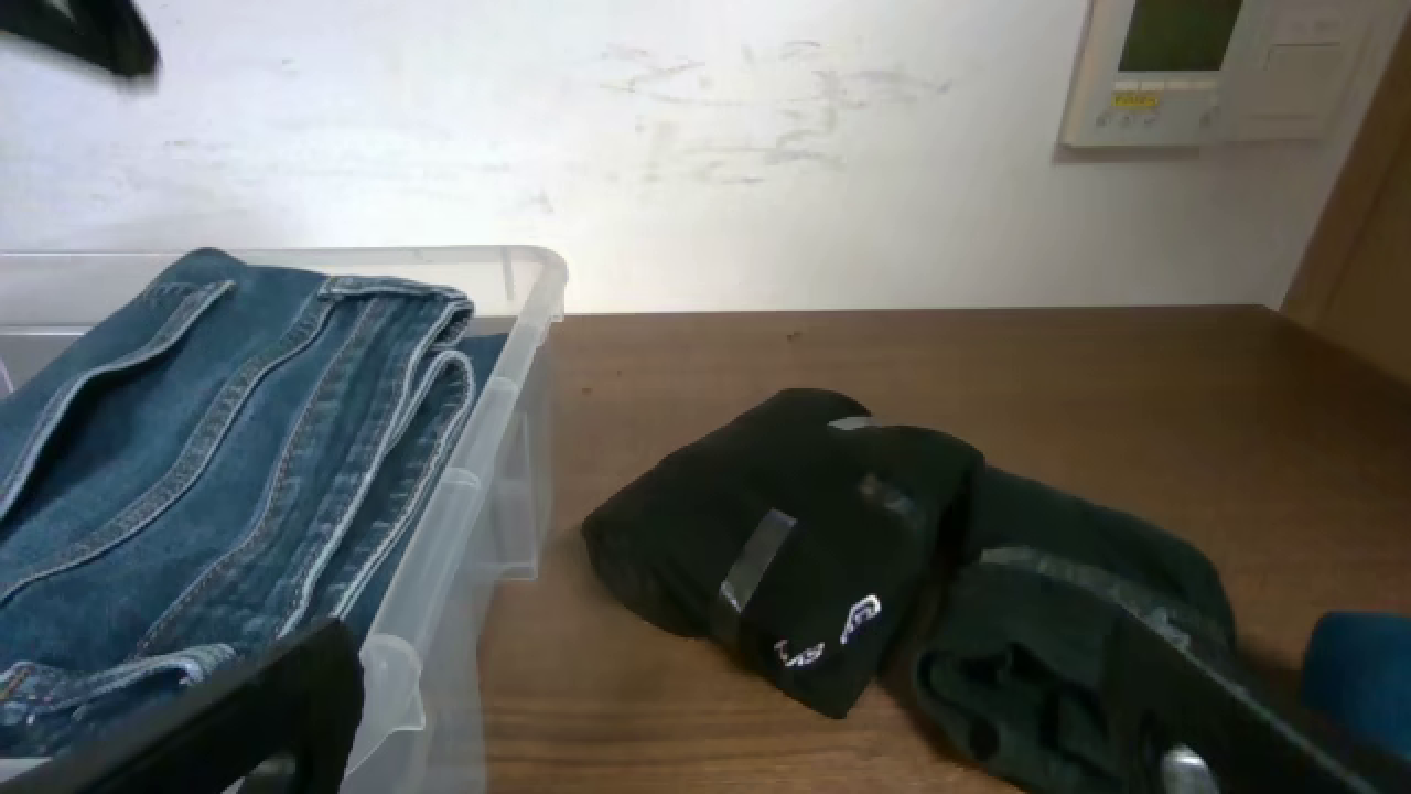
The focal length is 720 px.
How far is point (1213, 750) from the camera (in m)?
0.068
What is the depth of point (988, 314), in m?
0.634
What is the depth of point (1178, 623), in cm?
27.7
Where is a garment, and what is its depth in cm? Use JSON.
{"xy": [761, 543], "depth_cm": 29.7}
